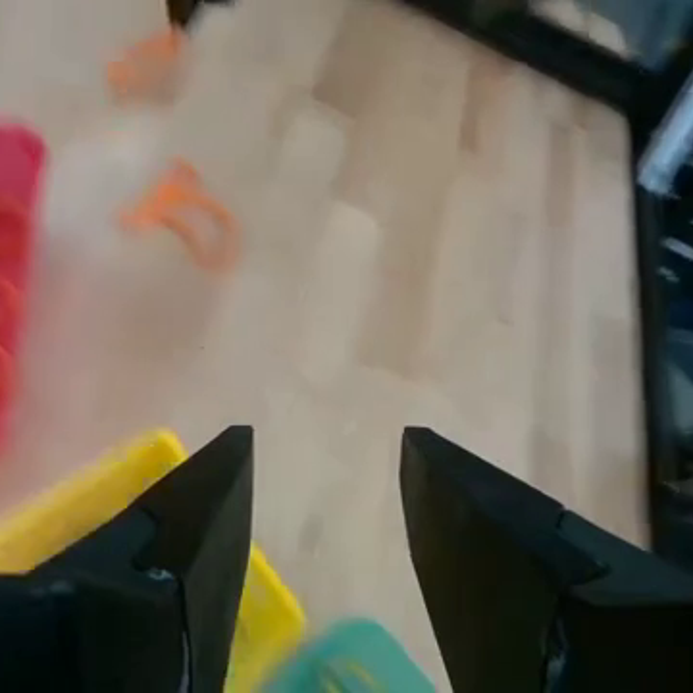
How far is the yellow basket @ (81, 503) in front of your fingers, counting only the gripper's forward direction in cm? Tell me briefly.
Answer: 15 cm or so.
What left-right and up-down translation of the end effector aligns it with the yellow basket, leaving depth alone in cm? Tell me briefly.
Answer: 9 cm to the left and 11 cm down.
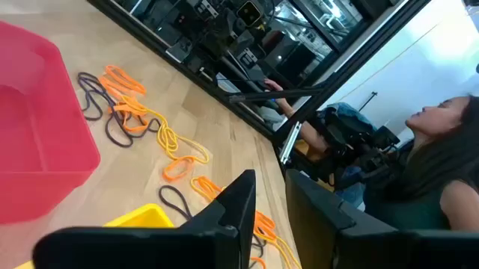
How far is the yellow basket @ (148, 217) in front of your fingers, counting only the gripper's forward direction in cm? Tell me briefly.
Answer: 7 cm or so.
What left-right and up-down translation of the end effector aligns it with the yellow basket @ (148, 217), leaving depth alone in cm? Tell me briefly.
Answer: 9 cm to the left and 7 cm down.
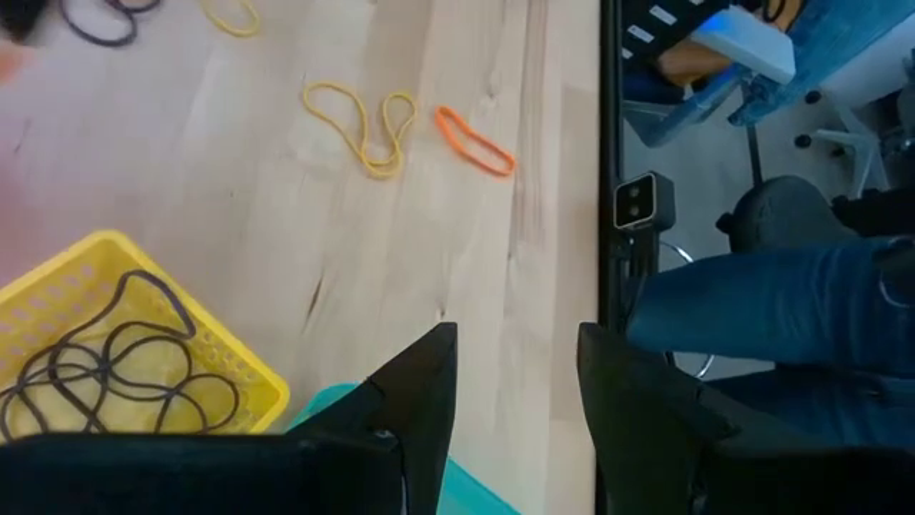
How far is the yellow basket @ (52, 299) in front of your fingers, counting only the gripper's forward direction in cm? Tell me briefly.
Answer: 9 cm or so.
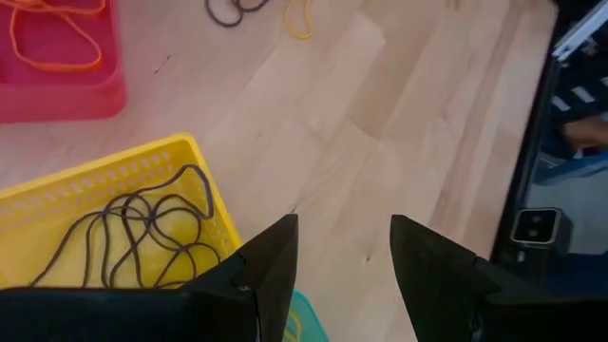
How far is the teal basket @ (309, 326) in front of your fingers, counting only the gripper's forward direction in cm? Tell me briefly.
Answer: 7 cm or so.
